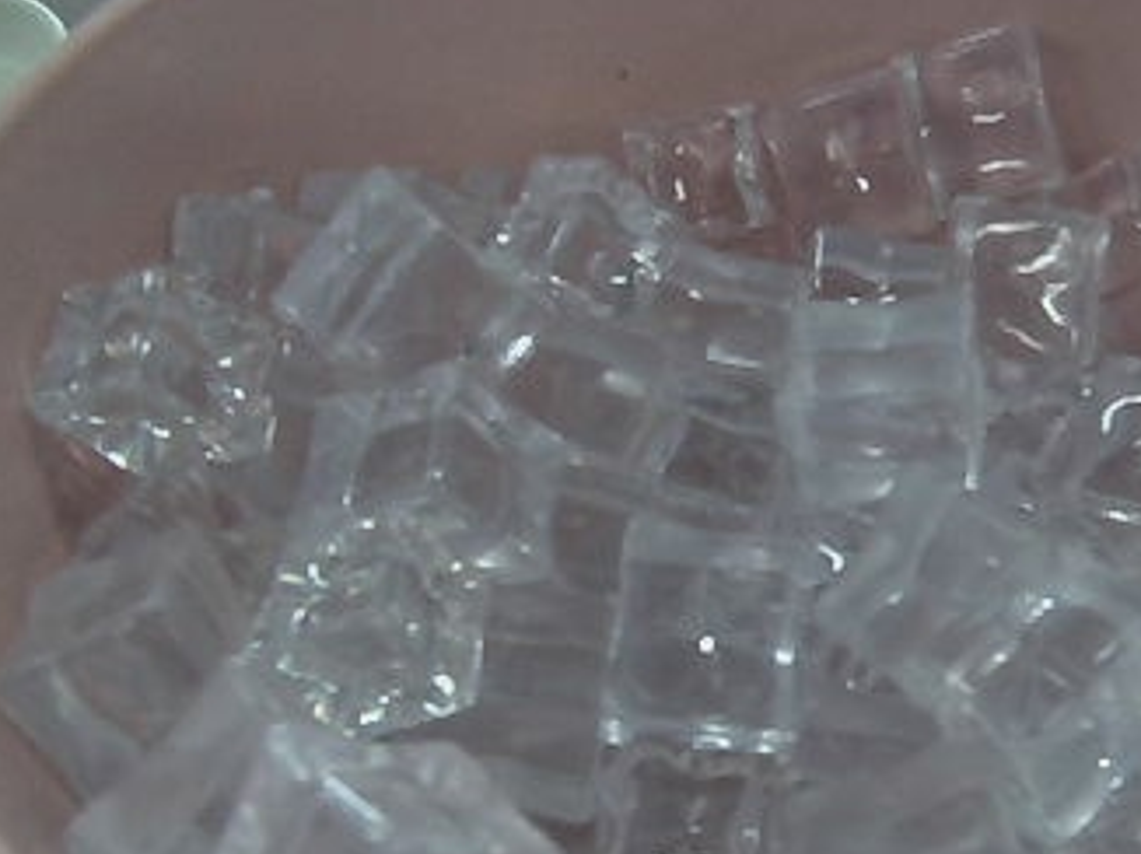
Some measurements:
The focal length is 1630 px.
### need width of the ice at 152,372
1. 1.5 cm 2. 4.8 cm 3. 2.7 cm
3.

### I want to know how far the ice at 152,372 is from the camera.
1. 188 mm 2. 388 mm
1.

